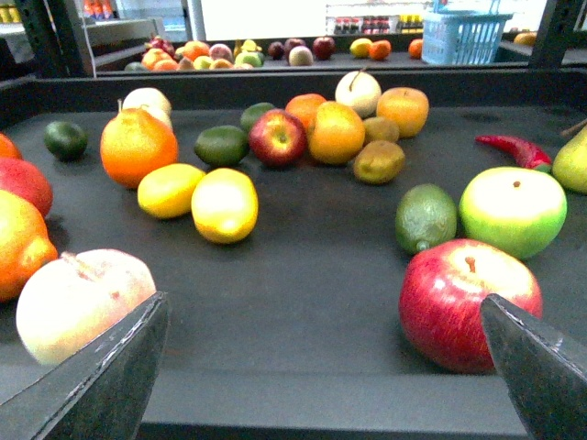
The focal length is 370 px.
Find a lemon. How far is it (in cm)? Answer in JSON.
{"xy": [225, 202], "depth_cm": 36.5}
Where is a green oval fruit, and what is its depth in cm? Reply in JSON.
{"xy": [223, 144], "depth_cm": 51.4}
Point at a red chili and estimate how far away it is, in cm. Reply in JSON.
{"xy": [528, 155], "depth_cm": 50.4}
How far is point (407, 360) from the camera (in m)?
0.253
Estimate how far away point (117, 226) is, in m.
0.418
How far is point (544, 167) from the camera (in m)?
0.470
